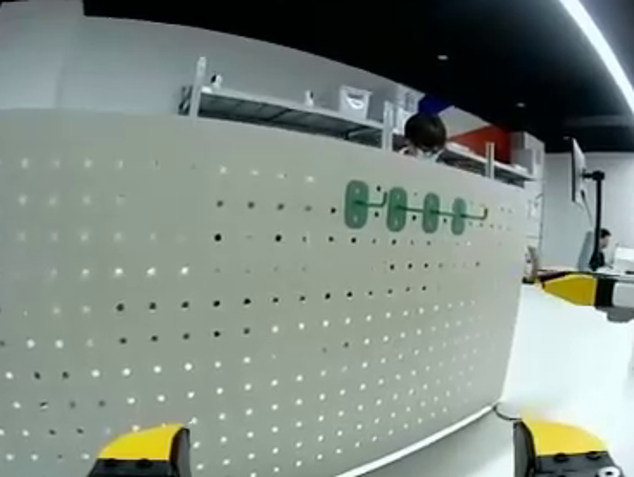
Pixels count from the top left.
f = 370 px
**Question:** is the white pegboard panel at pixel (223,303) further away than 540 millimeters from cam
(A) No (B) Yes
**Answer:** (A) No

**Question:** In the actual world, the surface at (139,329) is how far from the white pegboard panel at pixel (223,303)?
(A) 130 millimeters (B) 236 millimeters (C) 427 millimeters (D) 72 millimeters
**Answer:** (D) 72 millimeters

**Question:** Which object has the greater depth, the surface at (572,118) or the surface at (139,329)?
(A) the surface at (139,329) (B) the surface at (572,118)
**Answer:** (B) the surface at (572,118)

